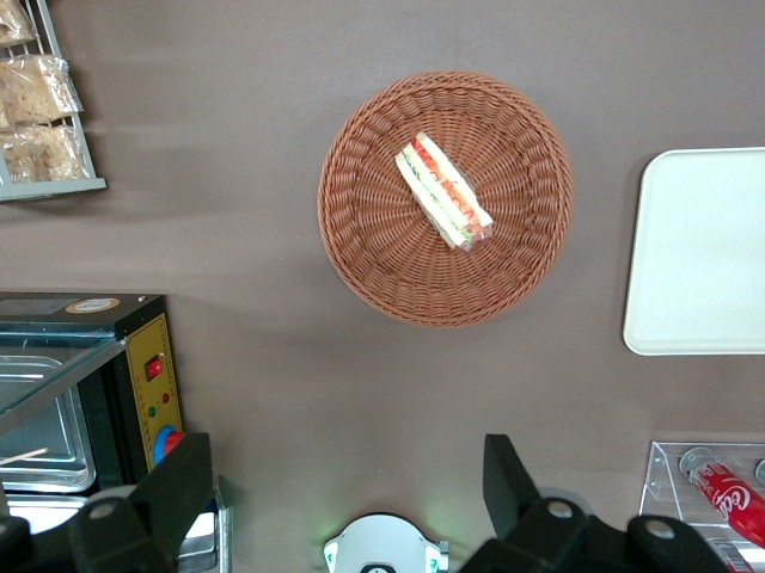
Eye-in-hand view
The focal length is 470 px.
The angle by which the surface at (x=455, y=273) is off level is 2 deg.
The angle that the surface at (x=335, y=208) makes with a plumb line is 33 deg.
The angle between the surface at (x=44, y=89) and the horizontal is 9 deg.
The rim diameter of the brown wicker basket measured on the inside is 274 mm.
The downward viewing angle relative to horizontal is 73 deg.
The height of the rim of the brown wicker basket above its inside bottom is 48 mm.
